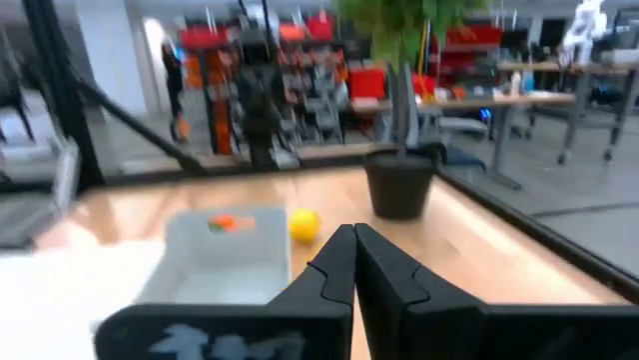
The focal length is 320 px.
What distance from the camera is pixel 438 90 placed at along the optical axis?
2.65 meters

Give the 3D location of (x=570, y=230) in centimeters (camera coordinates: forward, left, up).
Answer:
(220.0, -171.5, -33.4)

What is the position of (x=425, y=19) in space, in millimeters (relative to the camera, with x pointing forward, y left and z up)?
(361, -118, 182)

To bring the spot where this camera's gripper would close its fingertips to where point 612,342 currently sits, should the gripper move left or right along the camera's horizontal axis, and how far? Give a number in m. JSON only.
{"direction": "right", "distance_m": 0.021}

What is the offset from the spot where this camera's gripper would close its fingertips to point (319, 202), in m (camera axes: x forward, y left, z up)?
(0.476, 0.014, -0.019)

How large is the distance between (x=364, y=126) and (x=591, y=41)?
7.649 feet

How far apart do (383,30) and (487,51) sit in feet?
14.13

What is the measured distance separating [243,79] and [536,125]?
233.39 inches

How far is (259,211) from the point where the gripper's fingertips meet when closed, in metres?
0.28

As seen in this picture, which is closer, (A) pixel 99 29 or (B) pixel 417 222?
(B) pixel 417 222

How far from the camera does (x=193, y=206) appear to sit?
0.58 metres

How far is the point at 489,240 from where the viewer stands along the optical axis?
44.2 cm

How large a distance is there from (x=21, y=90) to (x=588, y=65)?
229.21 inches

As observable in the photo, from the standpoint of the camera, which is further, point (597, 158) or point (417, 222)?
point (597, 158)

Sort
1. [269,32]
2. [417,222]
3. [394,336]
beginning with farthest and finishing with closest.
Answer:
[269,32]
[417,222]
[394,336]

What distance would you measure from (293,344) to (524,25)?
5423 mm

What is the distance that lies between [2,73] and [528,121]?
662.1 centimetres

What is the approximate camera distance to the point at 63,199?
1.897 ft

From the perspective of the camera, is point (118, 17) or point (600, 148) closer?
point (600, 148)

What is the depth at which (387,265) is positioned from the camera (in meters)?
0.07

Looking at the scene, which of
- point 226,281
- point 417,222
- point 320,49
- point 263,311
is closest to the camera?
point 263,311

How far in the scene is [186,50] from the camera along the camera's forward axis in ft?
8.30

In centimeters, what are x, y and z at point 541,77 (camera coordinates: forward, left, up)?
(370.2, -255.0, 120.3)

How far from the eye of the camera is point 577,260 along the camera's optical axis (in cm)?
37.9

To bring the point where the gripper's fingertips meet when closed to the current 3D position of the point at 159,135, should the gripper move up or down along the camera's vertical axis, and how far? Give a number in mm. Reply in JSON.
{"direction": "up", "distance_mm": 114}

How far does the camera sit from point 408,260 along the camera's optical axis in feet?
0.25

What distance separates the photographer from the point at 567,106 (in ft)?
11.58
